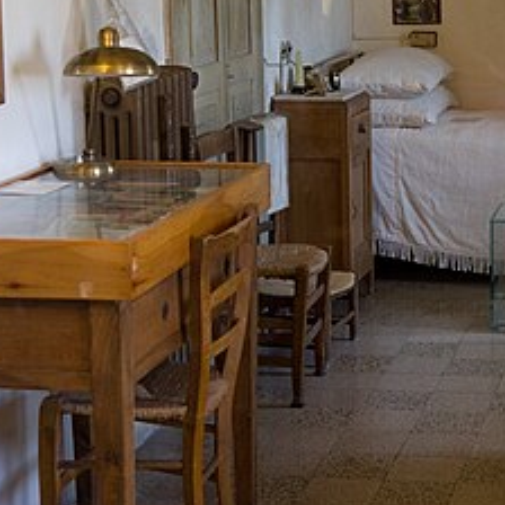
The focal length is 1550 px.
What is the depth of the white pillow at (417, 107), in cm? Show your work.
Opposite edges: (371, 116), (453, 101)
Real size ≈ 31.3 cm
Size in the image = √((453 − 371)² + (116 − 101)²) = 83 px
Depth = focal length × real size / size in the image = 1550 × 31.3 / 83 = 584.5 cm
